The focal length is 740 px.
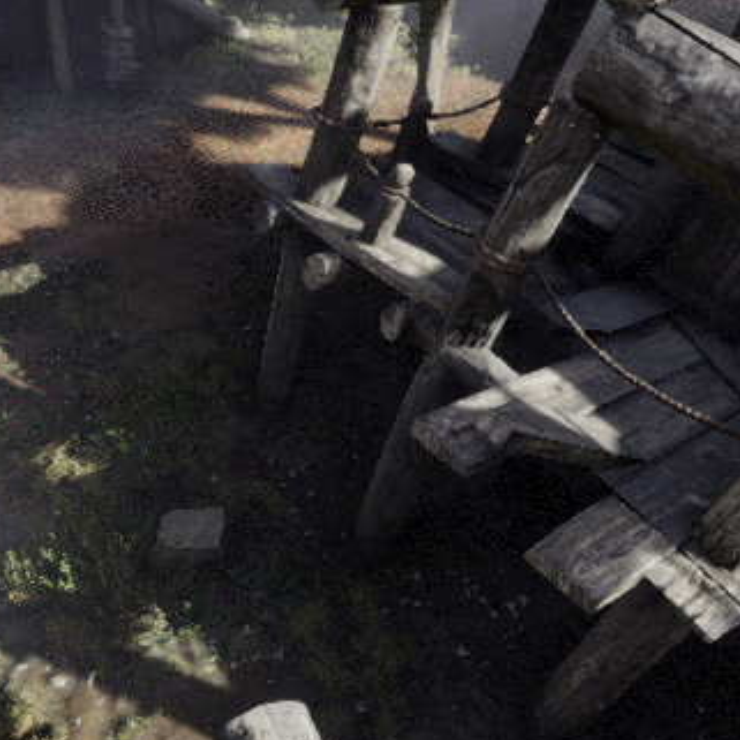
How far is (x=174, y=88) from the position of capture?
1722 centimetres

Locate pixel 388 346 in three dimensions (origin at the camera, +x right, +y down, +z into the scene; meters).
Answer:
(0.20, -0.26, 10.05)

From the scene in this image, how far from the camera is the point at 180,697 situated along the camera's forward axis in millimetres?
5939

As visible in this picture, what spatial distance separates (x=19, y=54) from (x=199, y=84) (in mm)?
4414

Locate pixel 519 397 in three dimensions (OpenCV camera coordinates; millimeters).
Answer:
(1018, 220, 5258)

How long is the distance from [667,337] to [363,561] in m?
3.44

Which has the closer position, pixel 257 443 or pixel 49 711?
pixel 49 711

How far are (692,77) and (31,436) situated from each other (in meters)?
7.31

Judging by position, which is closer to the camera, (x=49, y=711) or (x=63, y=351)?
(x=49, y=711)

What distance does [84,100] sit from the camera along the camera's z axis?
15.9m

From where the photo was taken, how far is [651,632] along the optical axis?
4905mm

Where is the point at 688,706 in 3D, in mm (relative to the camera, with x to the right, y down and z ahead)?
(2715, 2927, 6376)

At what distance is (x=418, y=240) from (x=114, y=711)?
4912mm

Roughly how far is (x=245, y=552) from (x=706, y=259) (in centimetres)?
497

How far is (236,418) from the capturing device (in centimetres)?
887

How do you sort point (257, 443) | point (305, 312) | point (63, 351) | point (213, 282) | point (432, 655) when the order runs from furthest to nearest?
point (213, 282) > point (63, 351) > point (257, 443) > point (305, 312) > point (432, 655)

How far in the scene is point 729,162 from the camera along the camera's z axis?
3.92 m

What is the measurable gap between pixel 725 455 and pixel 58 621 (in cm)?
556

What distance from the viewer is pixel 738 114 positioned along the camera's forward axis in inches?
152

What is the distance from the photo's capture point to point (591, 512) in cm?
462

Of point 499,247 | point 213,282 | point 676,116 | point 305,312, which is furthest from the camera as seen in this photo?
point 213,282

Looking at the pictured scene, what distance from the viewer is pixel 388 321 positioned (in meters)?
6.08

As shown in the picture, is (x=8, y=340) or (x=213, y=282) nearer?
(x=8, y=340)
